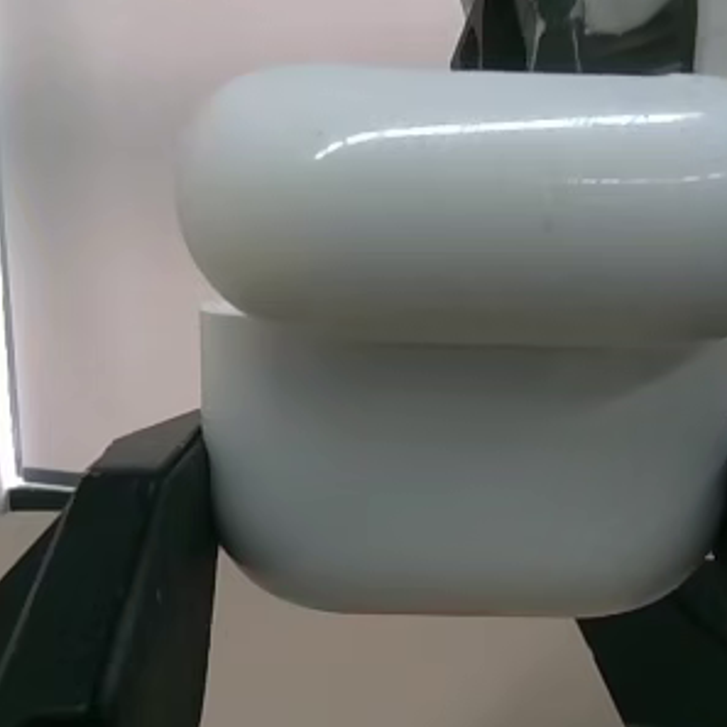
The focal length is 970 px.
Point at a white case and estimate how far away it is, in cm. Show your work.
Location: (478, 353)
Edges: (489, 614), (504, 73)
Apparent size = √((504 − 489)² + (614 − 73)²) = 541 px
Physical size ≈ 4.9 cm
Depth = focal length × physical size / apparent size = 970 × 4.9 / 541 = 8.8 cm
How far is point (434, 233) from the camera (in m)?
0.07
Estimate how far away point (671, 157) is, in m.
0.07
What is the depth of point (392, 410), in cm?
8.7
